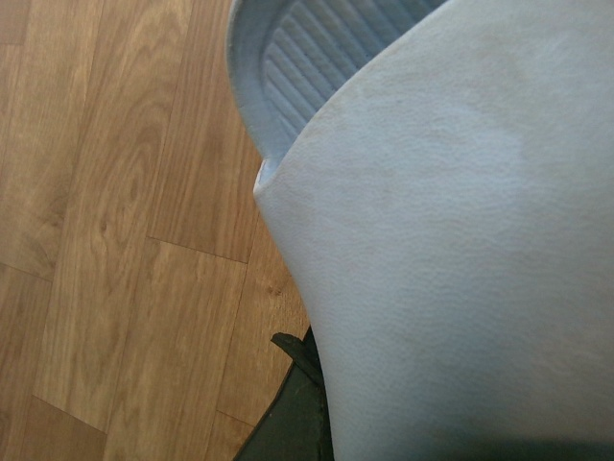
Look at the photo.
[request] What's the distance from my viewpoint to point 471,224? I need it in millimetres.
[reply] Around 63 mm.
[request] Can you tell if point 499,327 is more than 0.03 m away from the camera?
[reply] Yep.
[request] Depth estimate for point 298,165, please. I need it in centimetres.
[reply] Around 6.7 cm.
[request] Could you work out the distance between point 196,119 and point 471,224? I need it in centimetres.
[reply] Around 35.0 cm.
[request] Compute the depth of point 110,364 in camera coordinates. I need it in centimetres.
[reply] Around 40.8 cm.
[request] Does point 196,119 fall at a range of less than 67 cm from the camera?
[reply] Yep.
